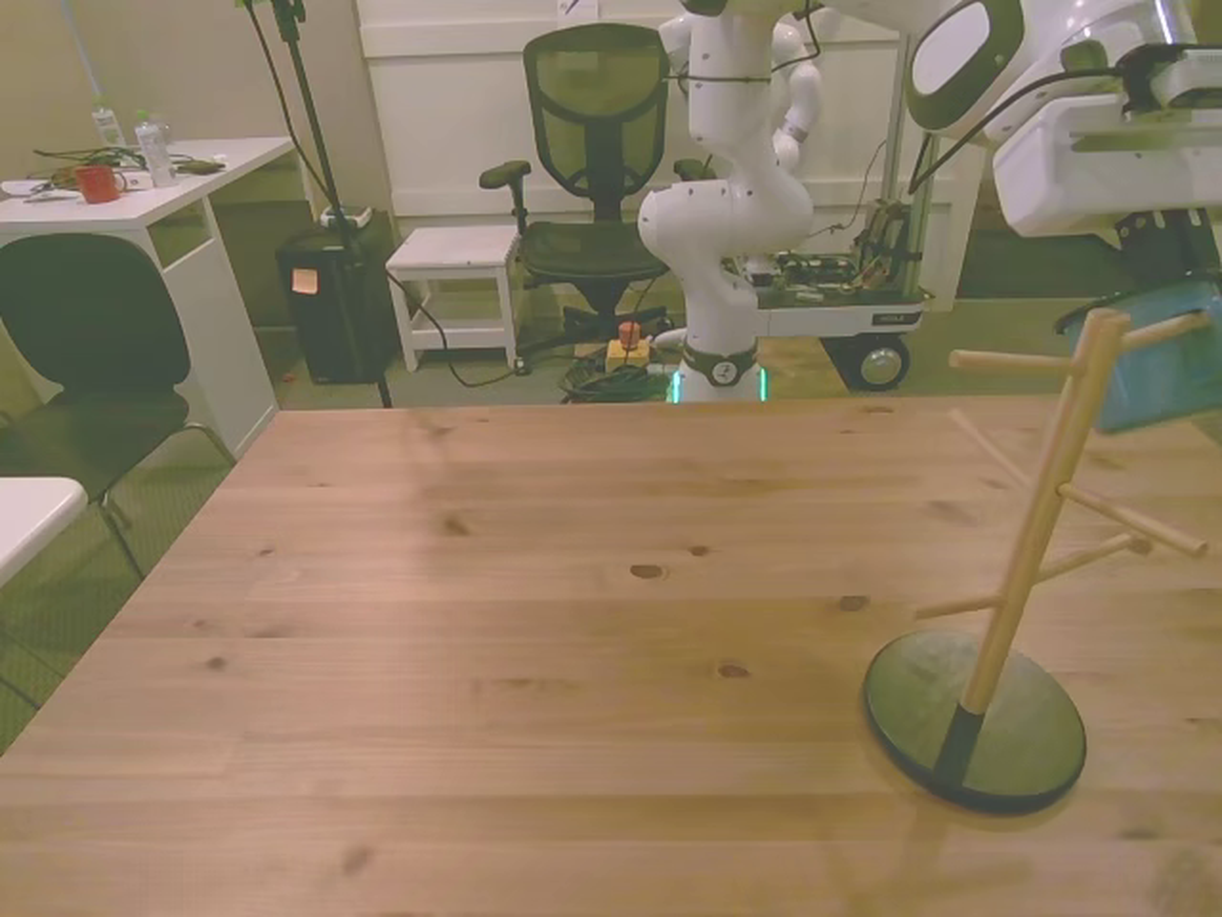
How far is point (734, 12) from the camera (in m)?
0.861
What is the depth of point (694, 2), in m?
0.840
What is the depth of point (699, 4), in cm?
83.8
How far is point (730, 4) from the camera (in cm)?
84.4
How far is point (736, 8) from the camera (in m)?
0.852
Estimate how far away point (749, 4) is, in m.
0.848
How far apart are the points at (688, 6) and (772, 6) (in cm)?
9.7
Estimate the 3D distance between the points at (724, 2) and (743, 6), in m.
0.028
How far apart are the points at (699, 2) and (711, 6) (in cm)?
1.4
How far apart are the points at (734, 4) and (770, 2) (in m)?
0.043
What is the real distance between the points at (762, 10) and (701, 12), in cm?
7.3
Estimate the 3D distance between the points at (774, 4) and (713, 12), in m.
0.072
